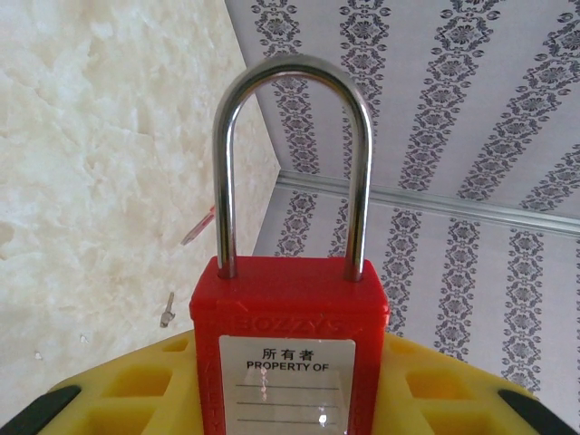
Query: How far would I have to move to get from pixel (170,83) to pixel (371,389) in a straight line (cm)? Reply in plain English.
Result: ~44.3 cm
Query: Range to pixel (159,137) (cm)? Reply in plain English.
Result: Maybe 43.5 cm.
Query: Which is nearer to the camera, would you say: pixel (565,89) or pixel (229,413)? Reply in plain English.
Result: Pixel (229,413) is the nearer one.
Query: Any idea how far pixel (371,201) is from pixel (159,137) (cm)? Reply in plain English.
Result: I'd say 61.8 cm.
Query: How far from the camera would you say pixel (34,68) is (cm)? Reply in plain English.
Result: I'd say 27.2 cm.
Query: Would pixel (371,201) be more than 200 cm from the camera in this shot?
Result: No
Query: Which is closer: pixel (371,389), pixel (170,83)? Reply in plain English.
Result: Looks like pixel (371,389).
